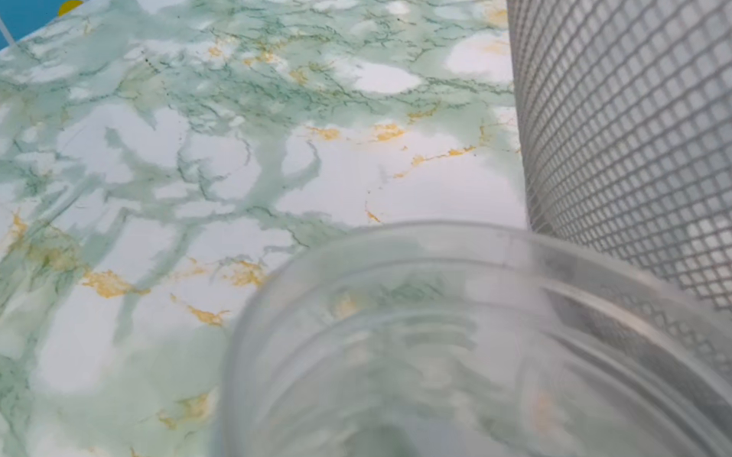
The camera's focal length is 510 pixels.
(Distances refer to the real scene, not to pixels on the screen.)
The vector from the point at (271,179) to the point at (278,170) has a length of 0.6 cm.
Seen from the camera, the point at (271,179) lies further off than the point at (180,341) by about 4.5 cm.
The camera depth at the point at (422,72) is 28.8 cm.
Along the optical axis, the point at (278,170) lies beyond the point at (272,332) by 6.6 cm.
From the viewpoint of this photo, the point at (339,151) is 26.5 cm away.
